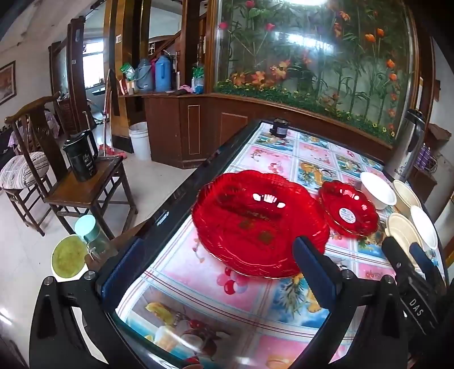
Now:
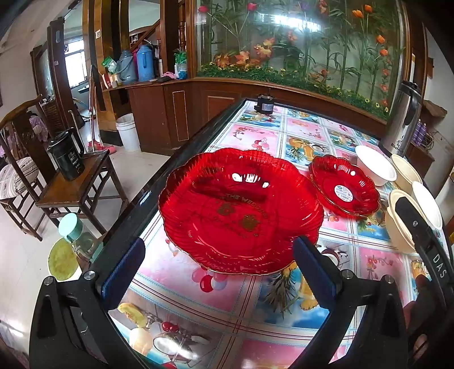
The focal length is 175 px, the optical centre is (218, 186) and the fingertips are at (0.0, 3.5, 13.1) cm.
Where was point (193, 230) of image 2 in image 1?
[219, 240]
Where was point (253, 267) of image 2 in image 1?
[269, 274]
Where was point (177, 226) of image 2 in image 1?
[206, 236]
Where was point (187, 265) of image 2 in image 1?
[212, 270]
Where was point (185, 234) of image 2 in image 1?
[213, 243]
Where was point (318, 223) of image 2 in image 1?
[324, 240]
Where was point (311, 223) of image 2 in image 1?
[319, 240]
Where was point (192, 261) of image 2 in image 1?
[218, 267]
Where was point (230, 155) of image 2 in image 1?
[251, 177]
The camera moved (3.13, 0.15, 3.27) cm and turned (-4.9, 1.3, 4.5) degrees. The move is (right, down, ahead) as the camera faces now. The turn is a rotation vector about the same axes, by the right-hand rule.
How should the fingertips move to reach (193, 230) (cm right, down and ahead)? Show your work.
Same point in image 1: (219, 240)
Lens distortion: small
With the camera's turn undone = (219, 240) rotated by (4.9, -1.3, -4.5) degrees = (219, 224)
Parallax in x = 219 - 193 = 26 px
Pixels from centre = 219 - 218 = 1 px
Depth = (focal length · move right - pixels from centre · move ahead) / parallax = (175 · 3.13 - 1 · 3.27) / 26 = (547.75 - 3.27) / 26 = 544.48 / 26 = 20.9 cm
Right of the camera ≈ -3.1 cm
Down from the camera ≈ 5.5 cm
Offset = (right, down, depth) - fingertips = (-3.1, 5.5, 20.9) - (0.0, 3.5, 13.1) = (-3.1, 2.0, 7.8) cm
Between the fingers? no
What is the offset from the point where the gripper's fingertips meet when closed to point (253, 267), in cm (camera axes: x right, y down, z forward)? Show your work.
Same point in image 1: (269, 274)
Lens distortion: too large to triangulate
Estimated depth ≈ 17.3 cm
Right of the camera ≈ 3.9 cm
Down from the camera ≈ 8.9 cm
Offset = (right, down, depth) - fingertips = (3.9, 8.9, 17.3) - (0.0, 3.5, 13.1) = (3.9, 5.4, 4.2) cm
Between the fingers? no
